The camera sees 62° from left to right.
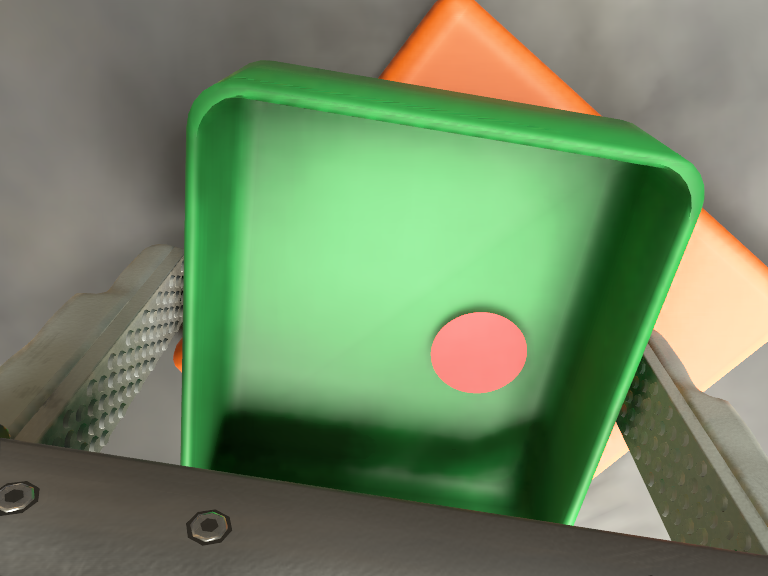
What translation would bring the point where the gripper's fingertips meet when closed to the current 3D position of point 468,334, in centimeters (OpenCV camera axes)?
(1.8, 0.4, 0.5)

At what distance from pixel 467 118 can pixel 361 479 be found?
0.119m

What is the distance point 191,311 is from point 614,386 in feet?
0.312

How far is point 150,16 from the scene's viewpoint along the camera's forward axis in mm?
153

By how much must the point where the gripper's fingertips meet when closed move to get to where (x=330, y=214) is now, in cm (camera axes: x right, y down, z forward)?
(-1.8, -2.6, -0.7)

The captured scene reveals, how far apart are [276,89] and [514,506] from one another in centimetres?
14.1

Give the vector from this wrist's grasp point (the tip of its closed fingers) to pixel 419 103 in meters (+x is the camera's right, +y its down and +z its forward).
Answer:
(0.002, -0.044, -0.042)

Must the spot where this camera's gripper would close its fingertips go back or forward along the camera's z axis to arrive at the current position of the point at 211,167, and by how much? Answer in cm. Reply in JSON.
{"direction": "back", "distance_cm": 3.4}

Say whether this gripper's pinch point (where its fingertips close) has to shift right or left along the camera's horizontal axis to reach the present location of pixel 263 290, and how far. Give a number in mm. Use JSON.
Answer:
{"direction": "left", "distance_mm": 37}

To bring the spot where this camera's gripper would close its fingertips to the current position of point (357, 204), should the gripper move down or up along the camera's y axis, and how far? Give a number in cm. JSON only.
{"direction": "up", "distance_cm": 2.9}

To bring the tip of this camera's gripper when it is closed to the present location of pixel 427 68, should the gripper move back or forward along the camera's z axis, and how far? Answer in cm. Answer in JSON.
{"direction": "back", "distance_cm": 1.9}

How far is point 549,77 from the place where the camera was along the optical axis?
148mm

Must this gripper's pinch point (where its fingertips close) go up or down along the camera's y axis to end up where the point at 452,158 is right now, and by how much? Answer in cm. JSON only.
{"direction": "up", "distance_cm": 3.9}

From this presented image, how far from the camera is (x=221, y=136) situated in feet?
0.441

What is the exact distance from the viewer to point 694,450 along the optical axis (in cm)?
12.2

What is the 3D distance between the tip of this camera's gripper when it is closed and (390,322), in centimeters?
0.7

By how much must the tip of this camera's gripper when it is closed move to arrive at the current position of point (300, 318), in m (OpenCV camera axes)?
(-0.027, 0.000, 0.007)

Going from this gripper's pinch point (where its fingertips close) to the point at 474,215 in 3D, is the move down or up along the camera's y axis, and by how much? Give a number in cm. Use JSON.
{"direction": "up", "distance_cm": 2.6}

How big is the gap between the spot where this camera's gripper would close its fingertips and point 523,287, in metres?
0.033

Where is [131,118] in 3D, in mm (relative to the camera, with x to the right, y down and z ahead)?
(-65, -44, 165)
